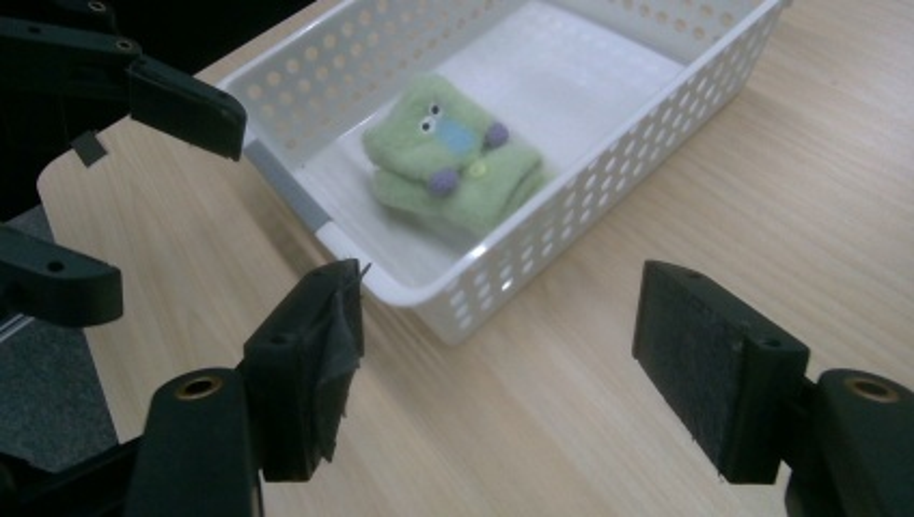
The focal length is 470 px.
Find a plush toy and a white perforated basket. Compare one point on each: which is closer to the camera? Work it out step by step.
Plush toy: pixel (462, 175), depth ≈ 27.2 cm
White perforated basket: pixel (604, 76), depth ≈ 33.6 cm
Depths: 27.2 < 33.6
Closer to the camera: plush toy
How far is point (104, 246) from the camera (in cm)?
35.5
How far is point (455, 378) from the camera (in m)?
0.251
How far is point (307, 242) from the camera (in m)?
0.317
